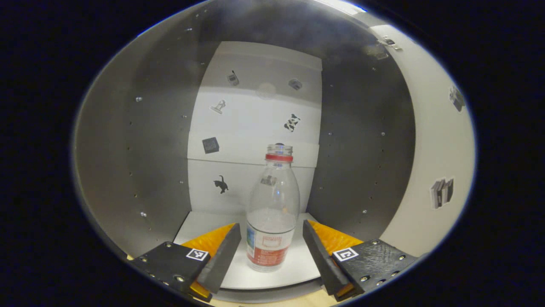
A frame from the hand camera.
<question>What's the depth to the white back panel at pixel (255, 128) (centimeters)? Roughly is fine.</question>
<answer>35</answer>
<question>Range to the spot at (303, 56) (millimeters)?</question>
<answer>354</answer>
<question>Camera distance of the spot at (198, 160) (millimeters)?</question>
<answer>322</answer>
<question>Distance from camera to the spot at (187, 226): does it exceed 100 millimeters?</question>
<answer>Yes.</answer>
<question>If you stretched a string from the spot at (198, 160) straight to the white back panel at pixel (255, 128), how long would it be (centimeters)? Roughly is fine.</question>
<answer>18</answer>
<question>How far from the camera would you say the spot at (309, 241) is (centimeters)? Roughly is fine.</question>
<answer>11</answer>
